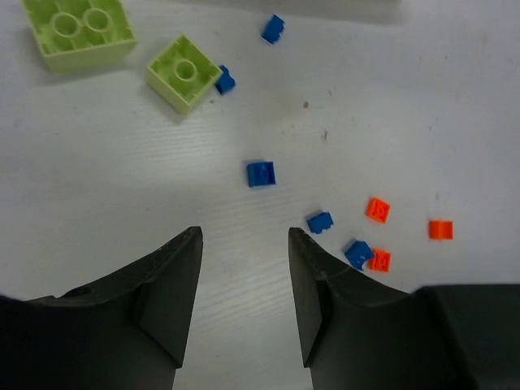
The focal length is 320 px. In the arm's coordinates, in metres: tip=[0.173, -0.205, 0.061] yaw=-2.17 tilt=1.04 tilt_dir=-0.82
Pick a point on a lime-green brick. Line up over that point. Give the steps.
Lime-green brick: pixel (80, 34)
Spot straight below the gripper: (220, 234)
Offset right in the image ≈ -0.082 m
Offset up in the image ≈ 0.106 m
Image right, in the arm's axes = (cos(yaw), sin(yaw)) = (cos(-2.17), sin(-2.17)) = (-0.564, -0.826)
Image up, in the arm's axes = (-sin(yaw), cos(yaw)) = (0.826, -0.564)
Move = offset right × image right + offset up × image up = -0.082 × (-0.564, -0.826) + 0.106 × (0.826, -0.564) = (0.134, 0.008) m
Goal = tip + move = (0.173, -0.205) + (0.134, 0.008) = (0.307, -0.197) m
Distance to move = √(0.134² + 0.008²) = 0.134 m
Lined up before the move (within 0.02 m)? 0.134 ≥ 0.02, so no
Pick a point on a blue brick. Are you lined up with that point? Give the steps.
Blue brick: pixel (261, 172)
Spot straight below the gripper: (220, 234)
Offset right in the image ≈ 0.026 m
Offset up in the image ≈ 0.041 m
Image right, in the arm's axes = (cos(yaw), sin(yaw)) = (cos(-2.17), sin(-2.17)) = (-0.564, -0.826)
Image up, in the arm's axes = (-sin(yaw), cos(yaw)) = (0.826, -0.564)
Move = offset right × image right + offset up × image up = 0.026 × (-0.564, -0.826) + 0.041 × (0.826, -0.564) = (0.019, -0.045) m
Goal = tip + move = (0.173, -0.205) + (0.019, -0.045) = (0.192, -0.250) m
Distance to move = √(0.019² + (-0.045)²) = 0.049 m
Lined up (within 0.02 m)? 0.049 ≥ 0.02, so no
